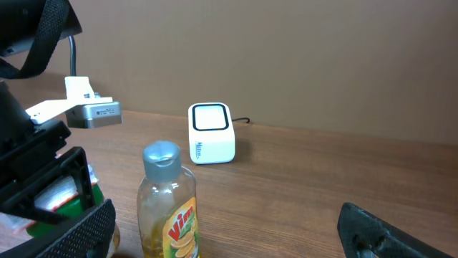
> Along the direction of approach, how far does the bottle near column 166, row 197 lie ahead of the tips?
approximately 8.4 cm
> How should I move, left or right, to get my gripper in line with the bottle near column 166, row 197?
left
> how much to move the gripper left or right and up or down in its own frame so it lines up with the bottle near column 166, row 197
left 5.2 cm; down 6.5 cm
